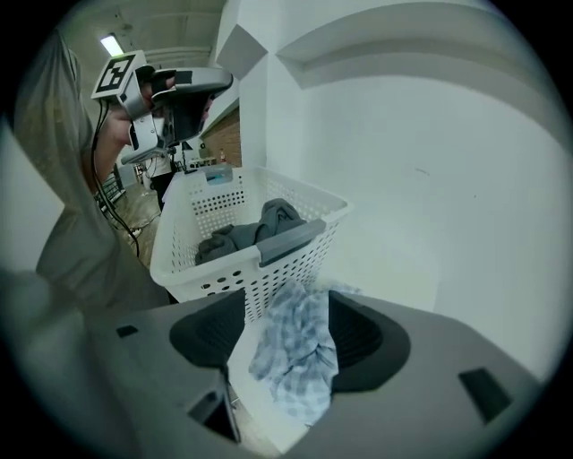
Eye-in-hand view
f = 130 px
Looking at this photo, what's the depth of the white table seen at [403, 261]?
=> The camera is 0.40m from the white table seen at [403, 261].
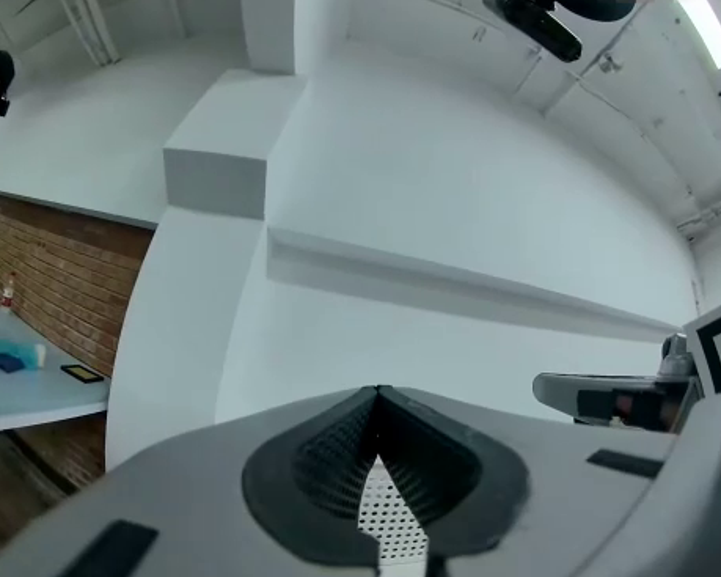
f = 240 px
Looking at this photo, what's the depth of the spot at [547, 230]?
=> The camera is 0.98m from the spot at [547, 230].
